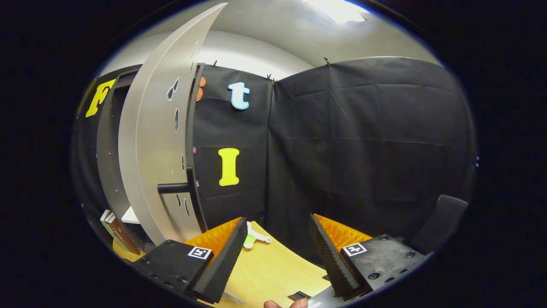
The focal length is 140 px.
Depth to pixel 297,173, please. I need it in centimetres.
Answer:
97.2 centimetres
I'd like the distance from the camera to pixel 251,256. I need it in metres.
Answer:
0.516 metres
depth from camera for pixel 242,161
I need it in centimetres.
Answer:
108.5 centimetres
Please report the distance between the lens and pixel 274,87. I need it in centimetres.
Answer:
111.4 centimetres
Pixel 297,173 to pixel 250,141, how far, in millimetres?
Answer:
469 millimetres
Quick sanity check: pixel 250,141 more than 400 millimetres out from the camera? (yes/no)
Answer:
Yes
